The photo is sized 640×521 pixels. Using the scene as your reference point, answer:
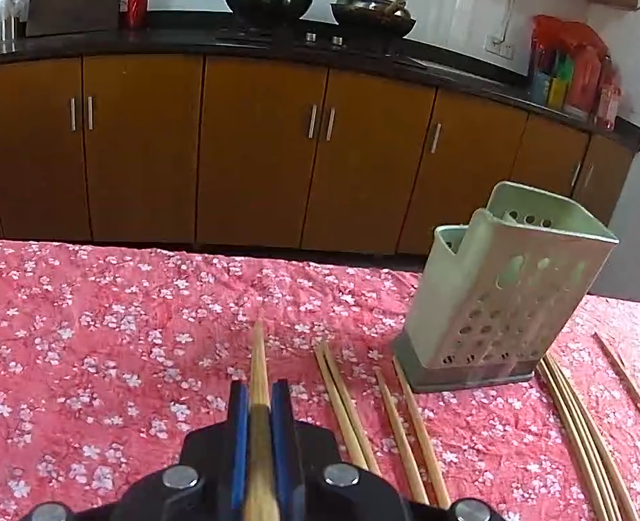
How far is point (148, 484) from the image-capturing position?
6.7 cm

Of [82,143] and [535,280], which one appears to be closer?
[535,280]

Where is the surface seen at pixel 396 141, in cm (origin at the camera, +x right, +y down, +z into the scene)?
(26.7, -40.5, 140.2)

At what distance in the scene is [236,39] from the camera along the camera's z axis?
123.2 cm

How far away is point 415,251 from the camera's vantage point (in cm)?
167.9

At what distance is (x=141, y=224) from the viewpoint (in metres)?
1.387

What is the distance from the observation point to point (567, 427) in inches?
11.20

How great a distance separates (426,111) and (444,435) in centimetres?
129.0

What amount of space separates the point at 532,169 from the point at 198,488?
1.781 m

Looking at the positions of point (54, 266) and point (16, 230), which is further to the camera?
point (16, 230)

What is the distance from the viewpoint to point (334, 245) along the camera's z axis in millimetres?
1597

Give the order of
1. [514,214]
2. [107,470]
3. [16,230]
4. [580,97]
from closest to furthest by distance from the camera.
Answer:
[107,470] → [514,214] → [16,230] → [580,97]

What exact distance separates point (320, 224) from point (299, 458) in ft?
4.785

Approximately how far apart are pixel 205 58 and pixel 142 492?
1287 mm

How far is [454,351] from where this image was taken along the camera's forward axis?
282mm

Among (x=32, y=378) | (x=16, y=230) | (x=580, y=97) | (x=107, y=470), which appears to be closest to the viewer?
(x=107, y=470)

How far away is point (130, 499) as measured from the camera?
0.205 ft

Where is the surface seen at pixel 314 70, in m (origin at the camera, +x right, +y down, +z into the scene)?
(-0.001, -0.586, 1.223)

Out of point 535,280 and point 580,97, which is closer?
point 535,280

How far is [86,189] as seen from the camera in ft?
4.155

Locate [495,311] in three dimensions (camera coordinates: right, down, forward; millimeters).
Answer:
(119, 32, 268)

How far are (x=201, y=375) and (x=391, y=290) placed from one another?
0.201 metres

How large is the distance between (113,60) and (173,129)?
299 mm
